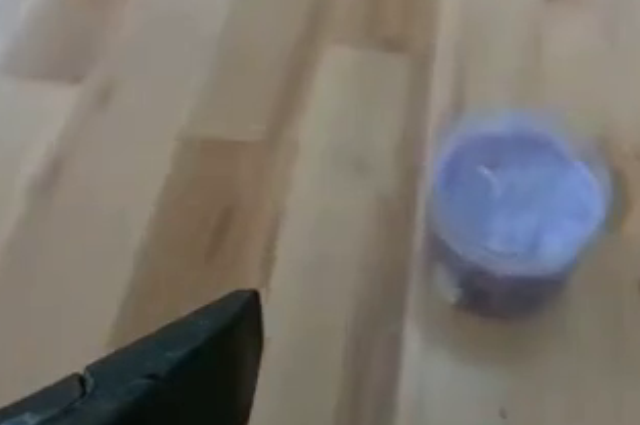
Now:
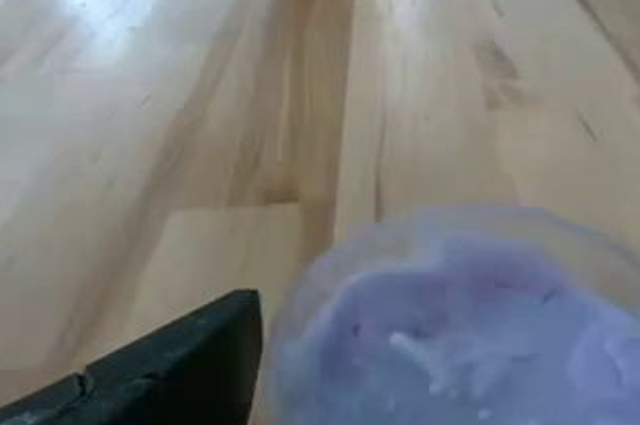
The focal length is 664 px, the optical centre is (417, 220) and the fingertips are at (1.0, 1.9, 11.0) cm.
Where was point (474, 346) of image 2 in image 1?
[515, 179]
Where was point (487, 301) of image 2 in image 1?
[526, 152]
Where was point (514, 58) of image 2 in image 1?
out of view
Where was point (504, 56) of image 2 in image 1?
out of view
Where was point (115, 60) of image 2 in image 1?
out of view
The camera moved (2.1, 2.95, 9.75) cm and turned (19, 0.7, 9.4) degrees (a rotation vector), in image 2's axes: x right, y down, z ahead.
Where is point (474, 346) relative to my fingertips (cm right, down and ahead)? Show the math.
Same point in image 1: (515, 179)
Lens distortion: small
Without the rotation = (515, 179) rotated by (-19, -0.7, -9.4) degrees = (520, 387)
Parallax in x = 520 - 474 = 46 px
Pixels from centre = 520 - 417 = 103 px
Depth = (focal length · move right - pixels from centre · move ahead) / parallax = (664 · 2.1 - 103 · 9.75) / 46 = (1394.4 - 1004.25) / 46 = 390.15 / 46 = 8.5 cm
Right of the camera = (x - centre x) · depth / focal length = (474 - 417) · 8.5 / 664 = 0.7 cm
Down from the camera = (y - centre y) · depth / focal length = (346 - 220) · 8.5 / 664 = 1.6 cm
Offset = (right, down, depth) - fingertips = (0.7, 1.6, 8.5) - (1.0, 1.9, 11.0) = (-0.3, -0.3, -2.5) cm
Between the fingers? maybe
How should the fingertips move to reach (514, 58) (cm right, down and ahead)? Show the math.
Same point in image 1: out of view, so can't triangulate
Depth by eye ≈ 23.0 cm
Right of the camera = (x - centre x) · depth / focal length = (514 - 417) · 23.0 / 664 = 3.4 cm
Down from the camera = (y - centre y) · depth / focal length = (58 - 220) · 23.0 / 664 = -5.6 cm
Offset = (right, down, depth) - fingertips = (3.4, -5.6, 23.0) - (1.0, 1.9, 11.0) = (2.4, -7.5, 12.0) cm
Between the fingers? no
